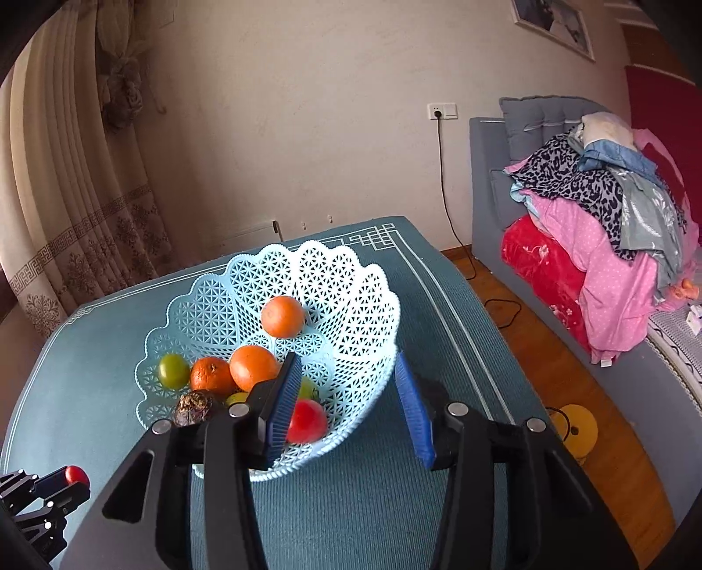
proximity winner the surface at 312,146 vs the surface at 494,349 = surface at 494,349
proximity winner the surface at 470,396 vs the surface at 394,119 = surface at 470,396
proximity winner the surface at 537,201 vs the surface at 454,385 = surface at 454,385
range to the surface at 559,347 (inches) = 36.5
